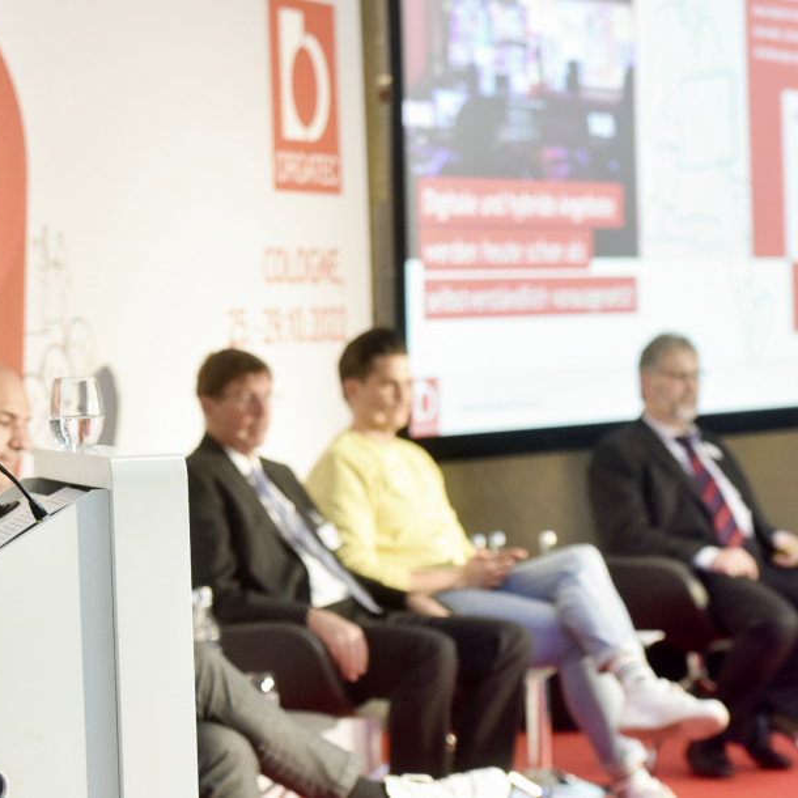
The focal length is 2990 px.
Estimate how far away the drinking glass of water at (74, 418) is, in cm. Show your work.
Endpoints: (77, 377), (77, 451)
Actual size ~ 12.0 cm
Size in the image = 451 - 377 = 74 px
Distance from the camera = focal length * actual size / size in the image = 2990 * 12.0 / 74 = 484.9 cm
